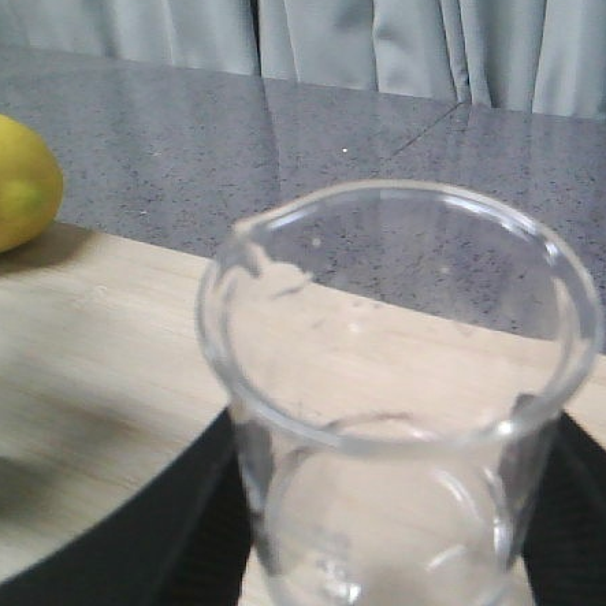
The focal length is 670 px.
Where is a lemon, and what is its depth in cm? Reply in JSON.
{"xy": [10, 174], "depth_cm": 27.6}
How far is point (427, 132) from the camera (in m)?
0.50
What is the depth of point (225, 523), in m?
0.09
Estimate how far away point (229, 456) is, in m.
0.09
